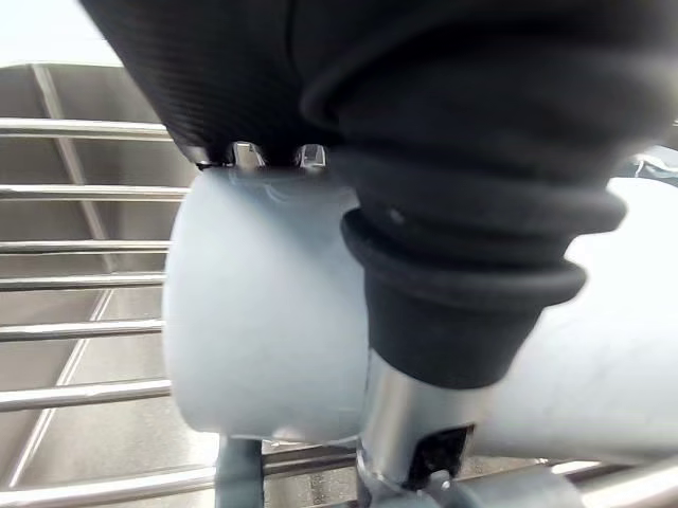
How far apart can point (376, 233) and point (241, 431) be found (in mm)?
73

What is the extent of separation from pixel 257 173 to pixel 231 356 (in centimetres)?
5.0

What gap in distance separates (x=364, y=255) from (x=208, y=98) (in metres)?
0.046

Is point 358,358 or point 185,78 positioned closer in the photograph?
point 185,78

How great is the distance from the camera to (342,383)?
84 mm

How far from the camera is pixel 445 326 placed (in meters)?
0.062

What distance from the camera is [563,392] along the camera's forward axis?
0.290 ft

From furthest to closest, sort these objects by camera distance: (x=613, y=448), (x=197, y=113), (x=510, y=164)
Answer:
(x=613, y=448), (x=197, y=113), (x=510, y=164)

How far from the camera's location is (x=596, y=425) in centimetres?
9.1

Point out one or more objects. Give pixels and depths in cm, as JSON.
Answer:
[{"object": "cup", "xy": [254, 316], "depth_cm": 8.3}]

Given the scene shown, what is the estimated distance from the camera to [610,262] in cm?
8.9

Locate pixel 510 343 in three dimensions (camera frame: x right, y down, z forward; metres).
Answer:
(0.033, 0.016, 0.065)

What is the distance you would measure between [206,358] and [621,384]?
0.371 ft

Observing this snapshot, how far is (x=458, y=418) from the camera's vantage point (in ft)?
0.241

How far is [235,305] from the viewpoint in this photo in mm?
83

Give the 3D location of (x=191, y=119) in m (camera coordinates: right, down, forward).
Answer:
(-0.036, -0.033, 0.074)

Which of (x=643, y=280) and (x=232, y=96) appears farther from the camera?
(x=643, y=280)

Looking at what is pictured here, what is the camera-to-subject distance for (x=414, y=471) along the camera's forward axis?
0.259ft
